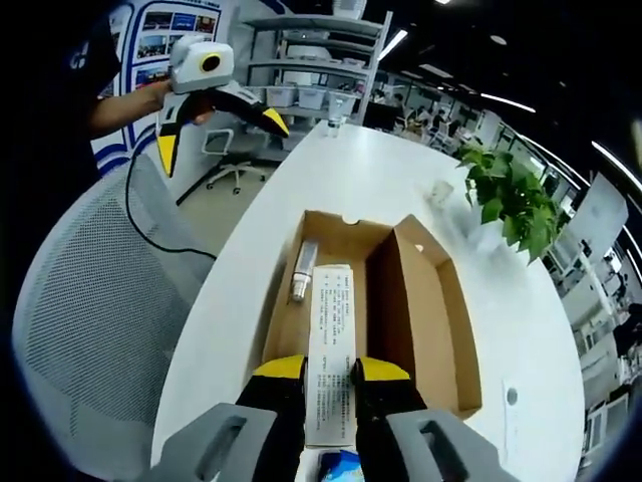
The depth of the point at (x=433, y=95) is 3.94 metres.
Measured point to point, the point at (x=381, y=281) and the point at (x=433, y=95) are 6.27 metres apart.
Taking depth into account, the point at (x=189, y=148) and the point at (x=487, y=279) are 2.21 metres apart.
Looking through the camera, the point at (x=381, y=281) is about 0.34 metres away.
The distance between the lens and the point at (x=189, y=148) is 1.41 metres.
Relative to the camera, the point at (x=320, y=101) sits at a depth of 1.77 metres.
